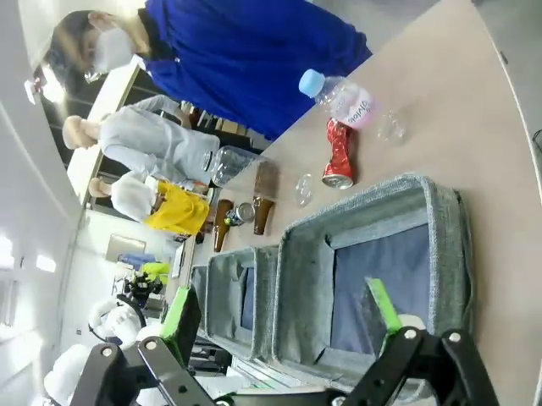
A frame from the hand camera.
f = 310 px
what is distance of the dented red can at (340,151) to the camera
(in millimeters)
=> 492
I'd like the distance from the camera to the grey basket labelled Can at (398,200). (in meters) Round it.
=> 0.33
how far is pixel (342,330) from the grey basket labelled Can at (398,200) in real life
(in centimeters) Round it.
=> 22
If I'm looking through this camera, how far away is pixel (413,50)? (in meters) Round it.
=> 0.42
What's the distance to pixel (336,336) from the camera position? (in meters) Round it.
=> 0.44
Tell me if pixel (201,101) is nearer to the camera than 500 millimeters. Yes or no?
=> No
